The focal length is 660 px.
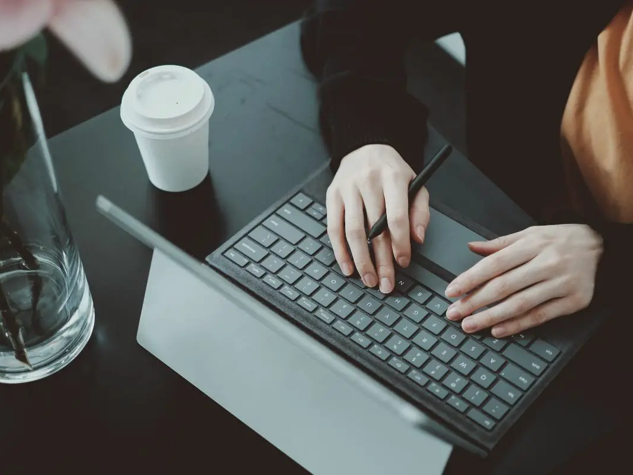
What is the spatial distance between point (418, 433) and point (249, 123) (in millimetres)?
484

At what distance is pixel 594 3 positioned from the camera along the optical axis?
80 cm

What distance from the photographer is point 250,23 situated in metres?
1.95

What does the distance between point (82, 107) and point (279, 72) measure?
978 mm

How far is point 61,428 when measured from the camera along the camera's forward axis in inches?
22.6

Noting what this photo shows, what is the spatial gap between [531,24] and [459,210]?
0.30 metres

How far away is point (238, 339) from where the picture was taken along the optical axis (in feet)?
1.84

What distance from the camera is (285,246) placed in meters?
0.68

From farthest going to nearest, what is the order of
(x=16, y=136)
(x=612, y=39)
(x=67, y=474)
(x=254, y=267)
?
(x=612, y=39)
(x=254, y=267)
(x=67, y=474)
(x=16, y=136)

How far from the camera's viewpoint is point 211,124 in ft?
2.72

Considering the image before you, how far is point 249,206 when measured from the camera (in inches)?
29.4

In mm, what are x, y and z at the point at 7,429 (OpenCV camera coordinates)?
(-271, 169, 571)

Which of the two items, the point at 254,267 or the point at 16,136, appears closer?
the point at 16,136

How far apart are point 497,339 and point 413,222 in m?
0.15

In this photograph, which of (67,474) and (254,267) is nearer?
(67,474)

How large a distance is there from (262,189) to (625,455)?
542 millimetres

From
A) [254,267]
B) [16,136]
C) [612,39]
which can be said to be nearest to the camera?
[16,136]

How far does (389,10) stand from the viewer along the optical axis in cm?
90

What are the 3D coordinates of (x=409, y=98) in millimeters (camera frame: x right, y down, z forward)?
(119, -177, 839)

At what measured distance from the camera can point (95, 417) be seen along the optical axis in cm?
58

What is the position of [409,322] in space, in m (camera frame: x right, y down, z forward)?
(0.09, 0.08, 0.63)

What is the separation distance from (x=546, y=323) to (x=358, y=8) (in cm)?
49

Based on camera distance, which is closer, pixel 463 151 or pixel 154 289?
pixel 154 289
